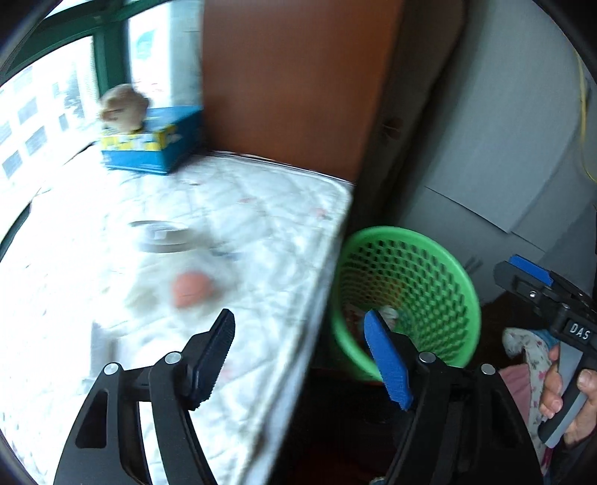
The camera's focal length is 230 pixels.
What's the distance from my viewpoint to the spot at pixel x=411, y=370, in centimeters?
6.7 cm

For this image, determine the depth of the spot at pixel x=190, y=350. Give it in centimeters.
7.4 cm

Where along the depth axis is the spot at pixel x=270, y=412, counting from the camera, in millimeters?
177 mm

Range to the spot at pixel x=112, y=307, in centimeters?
20.6 cm

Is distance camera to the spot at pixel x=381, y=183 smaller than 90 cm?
yes

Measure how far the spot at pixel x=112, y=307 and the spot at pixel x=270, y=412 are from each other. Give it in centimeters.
21.8 cm

